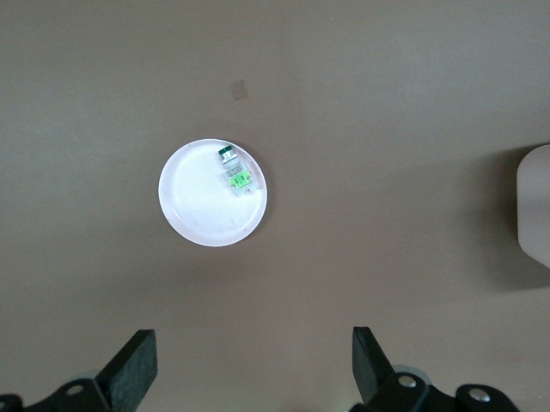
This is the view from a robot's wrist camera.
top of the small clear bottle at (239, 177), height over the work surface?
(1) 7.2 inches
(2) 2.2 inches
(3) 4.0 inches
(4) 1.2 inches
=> (4) 1.2 inches
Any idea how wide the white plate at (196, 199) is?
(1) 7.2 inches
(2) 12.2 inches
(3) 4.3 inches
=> (1) 7.2 inches
